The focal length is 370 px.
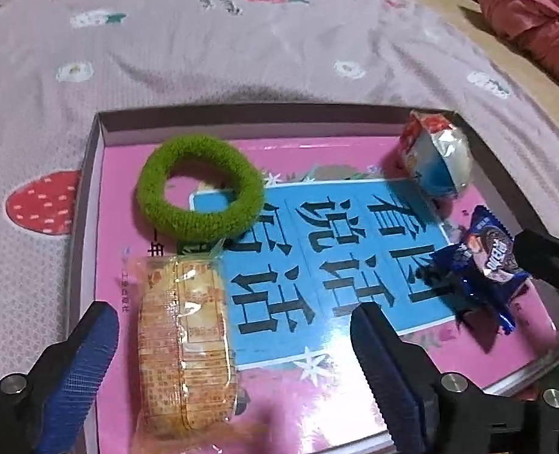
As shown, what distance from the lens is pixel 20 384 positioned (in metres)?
0.066

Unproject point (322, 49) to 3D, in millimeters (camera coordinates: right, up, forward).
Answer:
(52, 195, 381)

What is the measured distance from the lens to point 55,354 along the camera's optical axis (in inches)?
3.11

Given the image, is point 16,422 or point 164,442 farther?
point 164,442

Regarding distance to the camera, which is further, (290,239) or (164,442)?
(290,239)

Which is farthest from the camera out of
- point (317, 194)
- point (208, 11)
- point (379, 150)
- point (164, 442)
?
point (208, 11)

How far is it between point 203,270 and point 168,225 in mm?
43

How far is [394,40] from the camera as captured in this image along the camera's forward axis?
0.442 metres

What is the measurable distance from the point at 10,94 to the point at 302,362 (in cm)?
31.8

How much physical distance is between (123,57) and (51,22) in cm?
16.8

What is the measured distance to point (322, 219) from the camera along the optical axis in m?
0.233

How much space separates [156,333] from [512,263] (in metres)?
0.207

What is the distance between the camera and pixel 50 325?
6.23 inches

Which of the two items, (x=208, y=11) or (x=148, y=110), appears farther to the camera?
(x=208, y=11)

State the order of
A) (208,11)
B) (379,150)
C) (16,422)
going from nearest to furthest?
1. (16,422)
2. (379,150)
3. (208,11)

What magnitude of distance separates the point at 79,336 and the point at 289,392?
10.8 cm

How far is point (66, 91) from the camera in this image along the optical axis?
26.6 cm

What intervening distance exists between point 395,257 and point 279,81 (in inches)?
7.38

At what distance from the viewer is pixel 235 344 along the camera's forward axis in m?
0.176

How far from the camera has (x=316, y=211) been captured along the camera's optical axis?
0.236 metres

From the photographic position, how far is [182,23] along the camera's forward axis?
14.87 inches

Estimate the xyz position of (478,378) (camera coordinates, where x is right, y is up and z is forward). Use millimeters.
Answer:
(115, -87, 180)

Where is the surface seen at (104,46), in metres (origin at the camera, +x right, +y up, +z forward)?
(-0.175, 0.184, 0.320)
